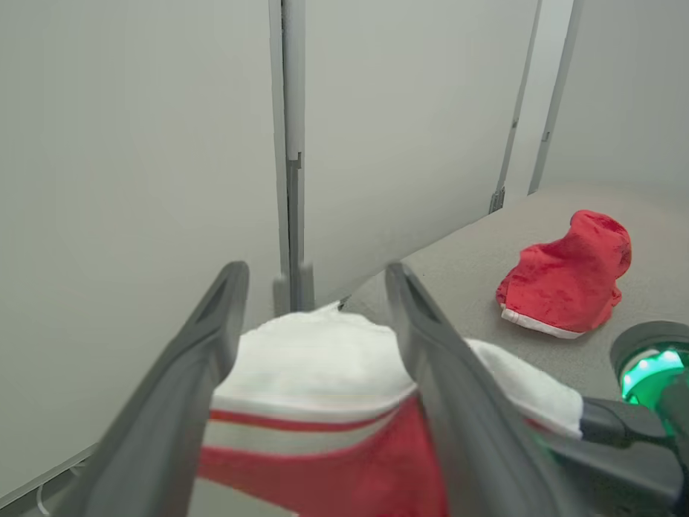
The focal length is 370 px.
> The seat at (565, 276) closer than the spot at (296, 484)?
no
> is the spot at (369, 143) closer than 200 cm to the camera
yes
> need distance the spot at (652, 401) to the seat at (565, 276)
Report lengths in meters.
Best guess: 0.343 m.
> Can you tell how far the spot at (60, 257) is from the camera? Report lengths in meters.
Roughly 0.471 m from the viewpoint.
